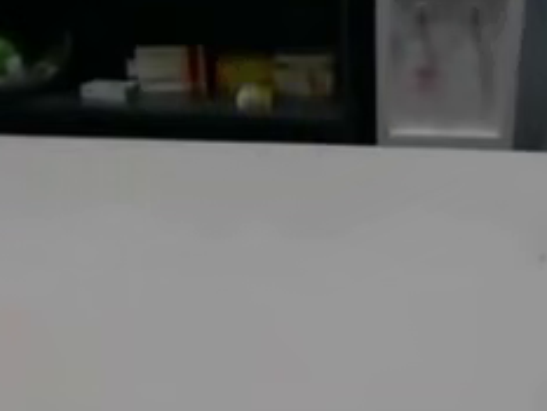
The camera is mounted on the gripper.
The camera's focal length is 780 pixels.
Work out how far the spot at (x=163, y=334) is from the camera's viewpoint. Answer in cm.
It's roughly 47.1cm from the lens.

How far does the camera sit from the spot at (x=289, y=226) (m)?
Around 0.589m.

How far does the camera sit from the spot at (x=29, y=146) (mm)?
It's 795mm away.

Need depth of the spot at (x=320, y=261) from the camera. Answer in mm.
It's 536mm away.

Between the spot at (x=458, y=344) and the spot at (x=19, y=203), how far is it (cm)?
Roughly 40.2cm.

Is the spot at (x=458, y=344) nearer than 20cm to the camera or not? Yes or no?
no

